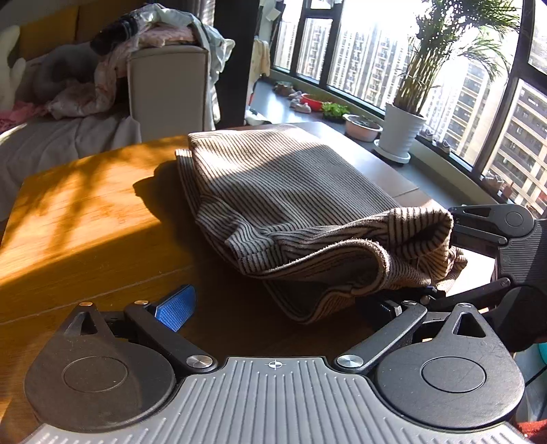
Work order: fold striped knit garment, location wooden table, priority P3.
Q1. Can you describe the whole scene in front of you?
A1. A striped knit garment lies partly folded on a glossy wooden table, with its near edge bunched up by the black gripper. Behind the table there is a pile of fabric on the left, and on the right a tall plant in a white pot stands by large windows. High-rise buildings are visible outside.

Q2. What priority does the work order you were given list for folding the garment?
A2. The work order lists priority P3.

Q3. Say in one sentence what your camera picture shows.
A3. A black and grey gripper is at a striped piece of clothing on a sunlit wooden table, in a room with big windows overlooking tall buildings.

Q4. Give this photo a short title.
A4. Striped garment on a wooden table

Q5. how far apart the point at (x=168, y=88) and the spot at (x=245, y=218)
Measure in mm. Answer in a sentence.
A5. I get 632 mm.

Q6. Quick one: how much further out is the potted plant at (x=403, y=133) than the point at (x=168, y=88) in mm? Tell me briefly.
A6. Looks like 960 mm.

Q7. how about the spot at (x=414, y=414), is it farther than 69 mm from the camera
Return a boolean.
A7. False

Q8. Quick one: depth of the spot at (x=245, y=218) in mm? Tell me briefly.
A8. Roughly 213 mm.

